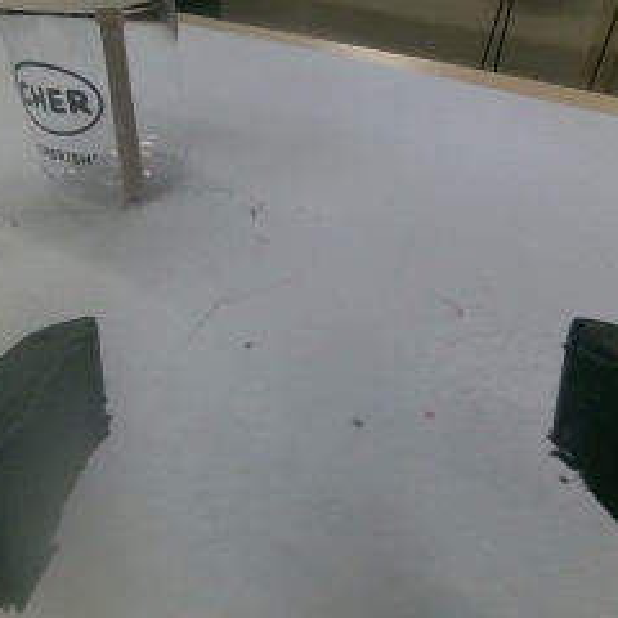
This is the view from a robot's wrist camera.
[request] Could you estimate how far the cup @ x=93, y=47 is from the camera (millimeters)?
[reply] Looks like 210 millimeters.
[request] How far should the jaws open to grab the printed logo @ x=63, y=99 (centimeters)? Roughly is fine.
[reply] I'd estimate 4 centimeters.
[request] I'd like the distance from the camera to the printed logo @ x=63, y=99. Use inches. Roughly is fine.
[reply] 9 inches from the camera.
